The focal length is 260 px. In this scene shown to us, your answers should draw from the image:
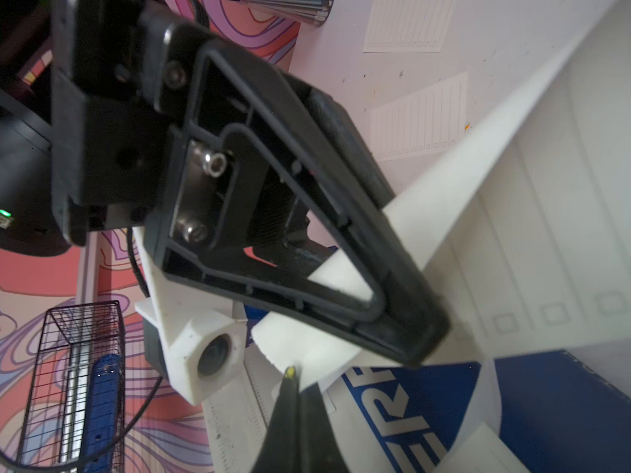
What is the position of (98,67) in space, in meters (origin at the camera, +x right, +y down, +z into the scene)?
(-0.054, -0.039, 0.061)

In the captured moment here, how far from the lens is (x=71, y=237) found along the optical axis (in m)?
0.073

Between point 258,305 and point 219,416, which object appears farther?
point 219,416

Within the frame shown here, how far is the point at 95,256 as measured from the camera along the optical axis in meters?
0.563

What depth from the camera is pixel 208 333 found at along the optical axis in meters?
0.116

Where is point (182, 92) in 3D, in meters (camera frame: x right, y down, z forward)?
(-0.033, -0.034, 0.063)

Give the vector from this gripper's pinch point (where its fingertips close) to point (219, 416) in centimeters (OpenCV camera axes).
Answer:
(-5.6, 6.0, 7.3)

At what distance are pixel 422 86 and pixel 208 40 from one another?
31.7 cm

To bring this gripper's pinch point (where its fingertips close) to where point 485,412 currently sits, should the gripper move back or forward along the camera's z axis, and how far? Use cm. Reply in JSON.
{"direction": "forward", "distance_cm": 4.8}

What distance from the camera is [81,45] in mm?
58

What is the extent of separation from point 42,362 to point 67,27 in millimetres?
662

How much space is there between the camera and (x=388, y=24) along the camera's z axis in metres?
0.350

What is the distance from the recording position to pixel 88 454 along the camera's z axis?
0.308 m

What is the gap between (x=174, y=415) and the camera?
499 millimetres

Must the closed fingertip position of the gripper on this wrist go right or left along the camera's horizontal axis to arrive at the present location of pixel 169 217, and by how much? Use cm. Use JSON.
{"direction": "left", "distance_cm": 3.6}

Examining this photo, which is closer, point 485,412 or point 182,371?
point 182,371

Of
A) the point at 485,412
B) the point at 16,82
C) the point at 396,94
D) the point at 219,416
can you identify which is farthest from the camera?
the point at 396,94

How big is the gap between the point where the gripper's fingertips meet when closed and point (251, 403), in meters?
0.102

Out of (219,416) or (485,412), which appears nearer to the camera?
(485,412)

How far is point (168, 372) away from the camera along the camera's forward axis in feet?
0.392

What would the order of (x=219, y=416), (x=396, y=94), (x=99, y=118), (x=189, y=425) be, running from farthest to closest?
1. (x=189, y=425)
2. (x=396, y=94)
3. (x=219, y=416)
4. (x=99, y=118)

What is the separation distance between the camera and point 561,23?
21.4cm

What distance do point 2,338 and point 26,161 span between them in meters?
0.614

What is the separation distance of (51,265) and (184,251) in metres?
0.725

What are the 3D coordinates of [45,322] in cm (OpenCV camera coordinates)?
(-53.5, 16.0, 48.7)

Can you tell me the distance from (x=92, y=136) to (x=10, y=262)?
0.760 m

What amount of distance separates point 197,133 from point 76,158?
3.1cm
